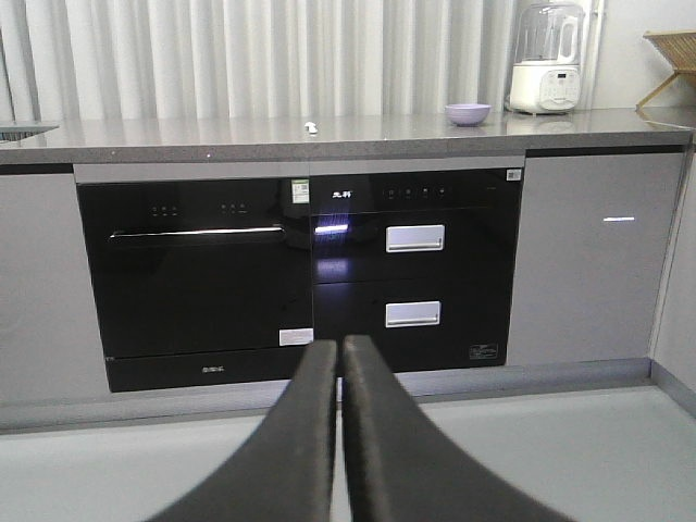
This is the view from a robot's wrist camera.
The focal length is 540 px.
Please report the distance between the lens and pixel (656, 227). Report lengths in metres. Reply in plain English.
The distance between the camera and pixel (656, 227) comes out to 1.55 metres.
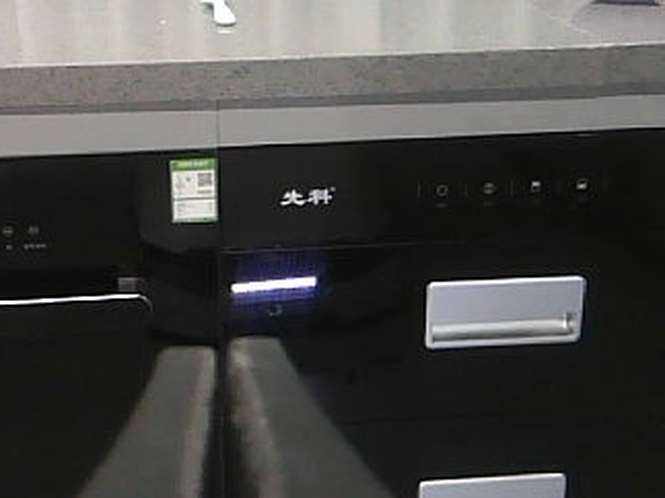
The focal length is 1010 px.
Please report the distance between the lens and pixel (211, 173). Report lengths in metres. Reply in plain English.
The distance between the camera and pixel (211, 173) comes out to 0.95 metres.
